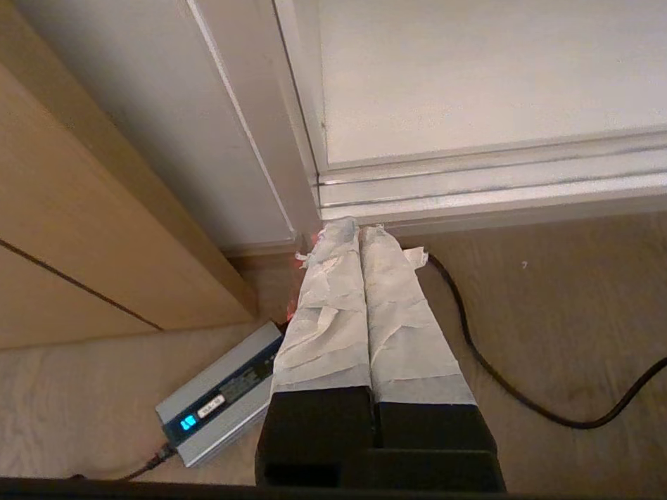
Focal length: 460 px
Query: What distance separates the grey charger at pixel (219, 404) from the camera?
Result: 62.7 cm.
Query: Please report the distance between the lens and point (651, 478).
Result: 59.2 cm.
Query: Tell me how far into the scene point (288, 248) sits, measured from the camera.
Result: 76.4 cm.
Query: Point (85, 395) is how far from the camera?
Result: 69.8 cm.
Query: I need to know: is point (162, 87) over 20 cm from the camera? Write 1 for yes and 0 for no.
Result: 1
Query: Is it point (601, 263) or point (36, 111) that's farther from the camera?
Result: Point (601, 263).
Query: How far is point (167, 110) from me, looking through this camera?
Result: 45.6 cm.
